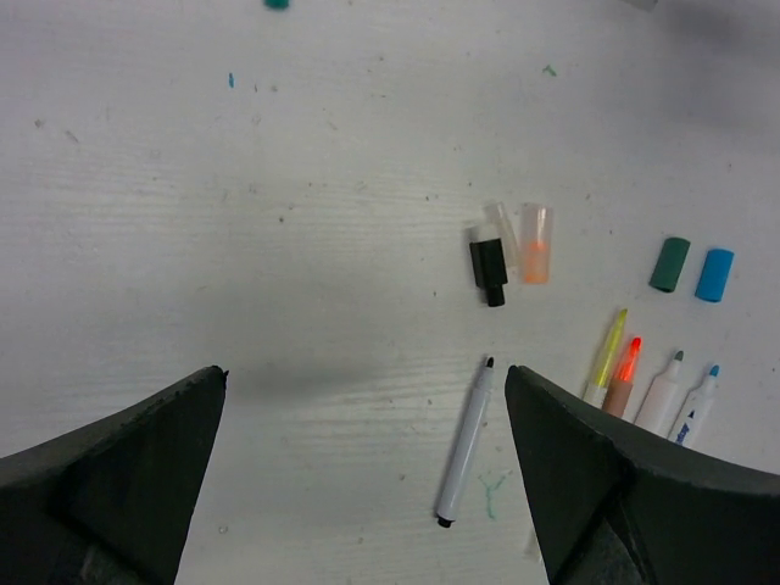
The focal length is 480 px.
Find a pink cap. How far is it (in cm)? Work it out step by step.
Pixel: (538, 244)
Endpoints: (533, 284), (537, 204)
Span in the image = sqrt((537 - 533)^2 + (284 - 204)^2) = 80 px
True span: about 4.2 cm
Distance from the camera = focal length * true span / span in the image = 480 * 4.2 / 80 = 25.2 cm
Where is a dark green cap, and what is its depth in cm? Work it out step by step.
Pixel: (669, 265)
Endpoints: (660, 290), (679, 238)
Span in the image = sqrt((679 - 660)^2 + (290 - 238)^2) = 55 px
True span: about 3.2 cm
Distance from the camera = focal length * true span / span in the image = 480 * 3.2 / 55 = 27.9 cm
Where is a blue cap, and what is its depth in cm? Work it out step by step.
Pixel: (714, 273)
Endpoints: (706, 300), (722, 249)
Span in the image = sqrt((722 - 706)^2 + (300 - 249)^2) = 53 px
True span: about 3.2 cm
Distance from the camera = focal length * true span / span in the image = 480 * 3.2 / 53 = 29.0 cm
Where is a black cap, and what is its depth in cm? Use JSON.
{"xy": [488, 269], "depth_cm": 23.1}
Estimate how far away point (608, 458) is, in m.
0.082
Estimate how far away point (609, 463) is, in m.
0.081
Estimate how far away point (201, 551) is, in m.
0.214
